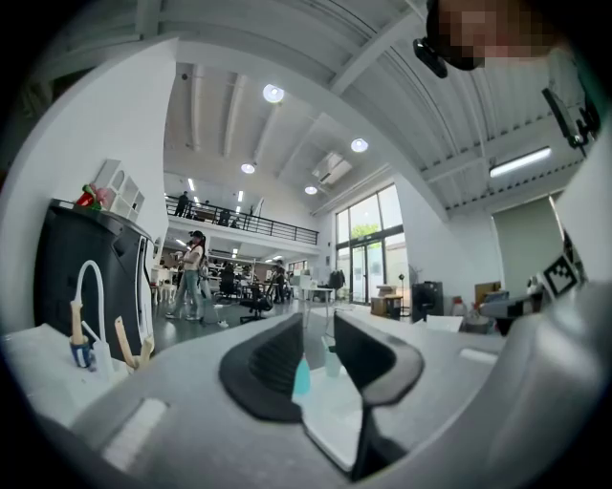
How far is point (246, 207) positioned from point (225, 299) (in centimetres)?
497.9

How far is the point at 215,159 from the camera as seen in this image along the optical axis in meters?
5.042

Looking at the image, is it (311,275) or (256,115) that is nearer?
(256,115)

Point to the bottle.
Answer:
[301,378]

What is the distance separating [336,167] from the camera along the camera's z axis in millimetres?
4703

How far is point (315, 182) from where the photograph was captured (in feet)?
21.340

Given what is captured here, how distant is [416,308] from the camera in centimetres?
254.2

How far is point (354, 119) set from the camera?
42.06 inches

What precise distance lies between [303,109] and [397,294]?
19.868 ft

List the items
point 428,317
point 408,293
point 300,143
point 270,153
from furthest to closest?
point 270,153 → point 300,143 → point 408,293 → point 428,317

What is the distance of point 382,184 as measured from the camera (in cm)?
455.3

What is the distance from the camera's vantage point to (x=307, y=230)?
22.225 feet

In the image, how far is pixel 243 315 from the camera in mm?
2660

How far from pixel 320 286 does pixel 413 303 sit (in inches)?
147.72

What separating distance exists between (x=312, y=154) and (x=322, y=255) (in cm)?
429.2

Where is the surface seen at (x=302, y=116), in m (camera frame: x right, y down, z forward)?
(-0.265, -4.010, 3.750)

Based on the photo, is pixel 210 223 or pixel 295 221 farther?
pixel 295 221

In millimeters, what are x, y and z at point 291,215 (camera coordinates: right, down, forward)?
(-944, -1292, 6795)
